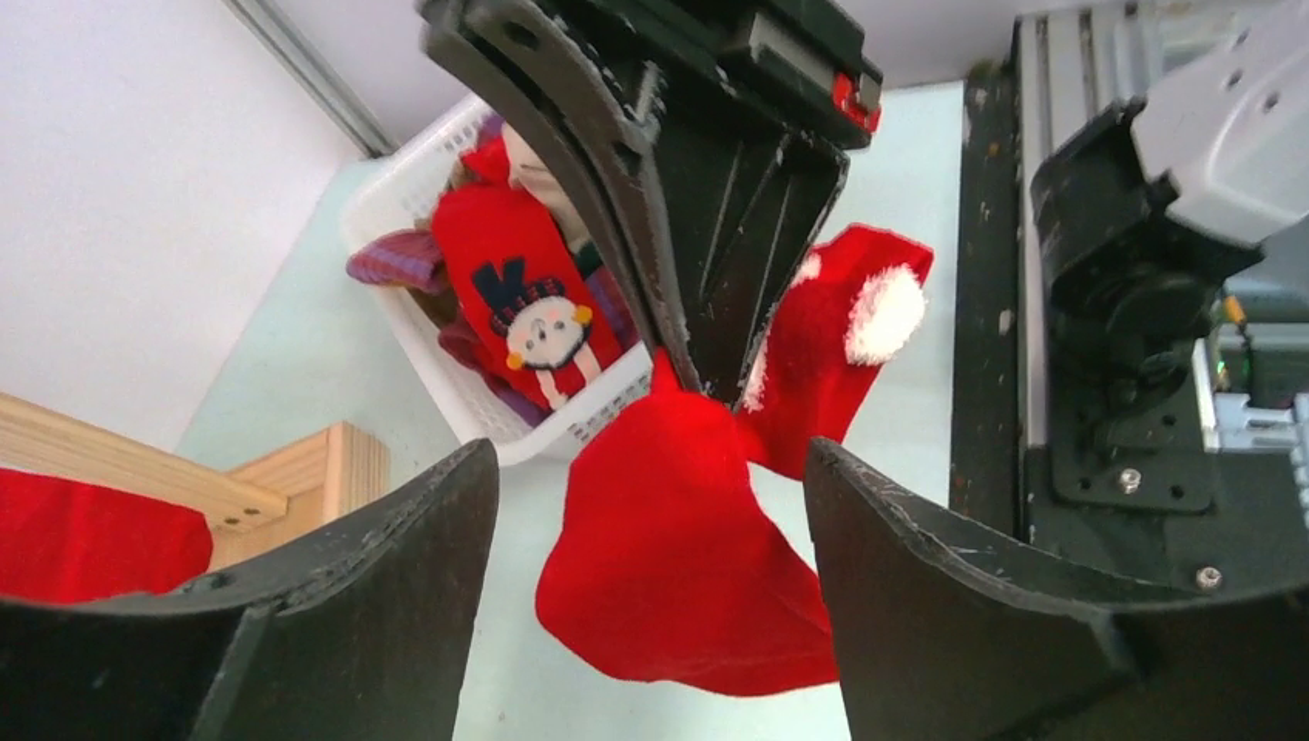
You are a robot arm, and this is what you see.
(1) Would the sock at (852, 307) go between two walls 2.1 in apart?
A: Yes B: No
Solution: A
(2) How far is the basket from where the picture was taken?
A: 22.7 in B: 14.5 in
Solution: A
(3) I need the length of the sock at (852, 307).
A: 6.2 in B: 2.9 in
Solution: B
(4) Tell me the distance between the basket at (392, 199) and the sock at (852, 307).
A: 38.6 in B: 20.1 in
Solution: B
